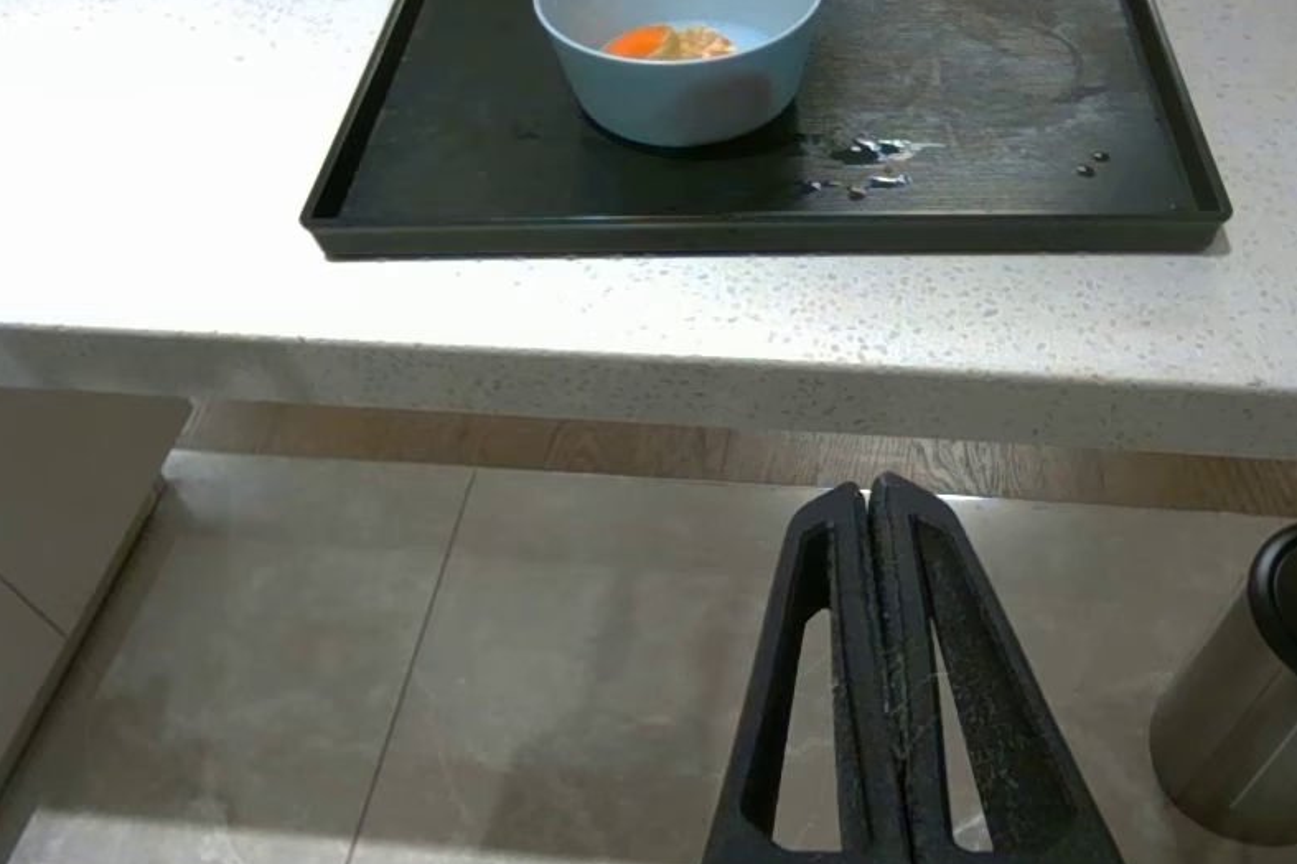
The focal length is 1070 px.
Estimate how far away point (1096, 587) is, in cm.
137.9
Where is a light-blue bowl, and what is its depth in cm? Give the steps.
Pixel: (668, 103)
Edges: (557, 53), (808, 53)
Size in the image = 808 - 557 = 251 px
Real size ~ 10.2 cm
Distance from the camera = focal length * real size / size in the image = 1070 * 10.2 / 251 = 43.5 cm
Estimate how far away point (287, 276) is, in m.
0.423
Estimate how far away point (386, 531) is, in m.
1.434
